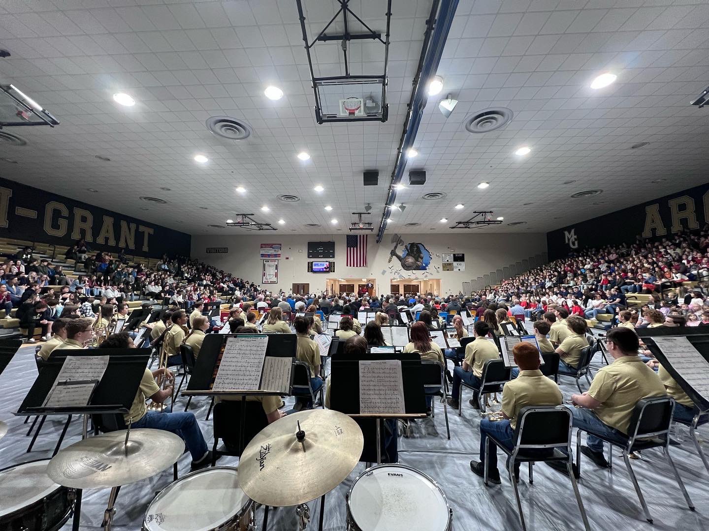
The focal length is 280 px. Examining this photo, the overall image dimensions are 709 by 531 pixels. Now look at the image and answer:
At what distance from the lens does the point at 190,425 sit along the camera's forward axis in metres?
2.40

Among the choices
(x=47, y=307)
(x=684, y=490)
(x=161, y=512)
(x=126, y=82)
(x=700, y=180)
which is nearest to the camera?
(x=161, y=512)

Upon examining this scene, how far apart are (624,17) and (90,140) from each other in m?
10.2

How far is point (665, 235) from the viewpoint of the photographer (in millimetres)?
11570

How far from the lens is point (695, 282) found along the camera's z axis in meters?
8.95

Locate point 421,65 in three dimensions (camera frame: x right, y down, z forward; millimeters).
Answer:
(1002, -3005, 4156)

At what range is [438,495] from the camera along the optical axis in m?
1.39

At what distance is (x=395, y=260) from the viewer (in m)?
18.3

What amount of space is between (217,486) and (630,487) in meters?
3.20

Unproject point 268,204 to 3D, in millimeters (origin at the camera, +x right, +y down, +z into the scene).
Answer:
(-3604, -2557, 11547)

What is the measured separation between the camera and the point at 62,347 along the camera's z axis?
9.27 feet

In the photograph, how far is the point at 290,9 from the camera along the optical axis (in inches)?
134

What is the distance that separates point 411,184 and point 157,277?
1322 cm

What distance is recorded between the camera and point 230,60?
421 cm

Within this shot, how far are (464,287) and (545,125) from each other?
13.3 m

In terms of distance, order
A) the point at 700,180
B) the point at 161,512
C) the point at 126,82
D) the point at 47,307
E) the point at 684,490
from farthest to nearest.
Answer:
1. the point at 700,180
2. the point at 47,307
3. the point at 126,82
4. the point at 684,490
5. the point at 161,512

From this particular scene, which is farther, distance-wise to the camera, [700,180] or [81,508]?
[700,180]

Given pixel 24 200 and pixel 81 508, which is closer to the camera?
pixel 81 508

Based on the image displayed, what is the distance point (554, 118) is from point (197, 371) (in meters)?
7.52

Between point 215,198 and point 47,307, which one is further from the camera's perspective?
point 215,198

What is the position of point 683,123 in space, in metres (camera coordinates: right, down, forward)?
(7.11, -3.07, 5.99)

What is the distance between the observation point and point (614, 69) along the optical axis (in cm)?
442

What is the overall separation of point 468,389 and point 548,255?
17695mm
